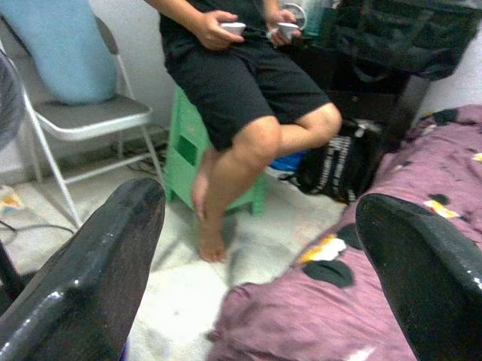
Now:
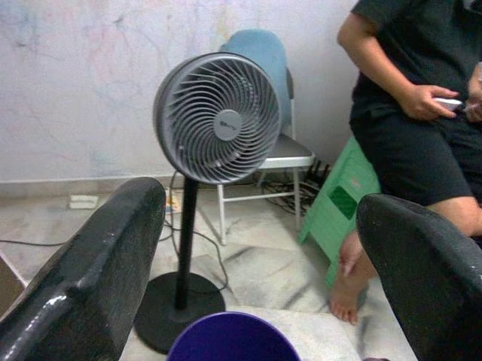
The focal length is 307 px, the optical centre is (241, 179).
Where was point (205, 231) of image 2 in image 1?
[59, 220]
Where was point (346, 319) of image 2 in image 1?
[215, 259]
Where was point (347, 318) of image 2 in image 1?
[216, 258]
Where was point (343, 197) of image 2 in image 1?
[186, 146]
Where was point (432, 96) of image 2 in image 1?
[218, 22]
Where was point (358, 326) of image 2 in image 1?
[228, 262]
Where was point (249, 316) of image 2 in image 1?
hidden
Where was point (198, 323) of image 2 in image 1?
out of view
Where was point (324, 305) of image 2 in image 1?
[194, 254]
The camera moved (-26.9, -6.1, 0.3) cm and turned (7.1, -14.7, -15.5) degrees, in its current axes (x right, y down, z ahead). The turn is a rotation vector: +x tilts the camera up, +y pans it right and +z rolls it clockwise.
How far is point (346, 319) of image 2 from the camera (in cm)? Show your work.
In image 1: (215, 259)
Lens distortion: small
Without the rotation = (215, 259) rotated by (-7.1, 14.7, 15.5) degrees = (267, 302)
Parallax in x = 267 - 346 = -79 px
Pixels from centre = 267 - 241 = 26 px
Depth = (focal length * move right - pixels from centre * move ahead) / parallax = (307 * (-26.9) - 26 * 0.3) / (-79) = (-8258.3 - 7.8) / (-79) = -8266.1 / (-79) = 104.6 cm
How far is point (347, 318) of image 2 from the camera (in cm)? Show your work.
In image 1: (216, 258)
Lens distortion: small
Without the rotation = (216, 258) rotated by (-7.1, 14.7, 15.5) degrees = (268, 301)
Parallax in x = 268 - 347 = -79 px
Pixels from centre = 268 - 241 = 27 px
Depth = (focal length * move right - pixels from centre * move ahead) / parallax = (307 * (-26.9) - 27 * 0.3) / (-79) = (-8258.3 - 8.1) / (-79) = -8266.4 / (-79) = 104.6 cm
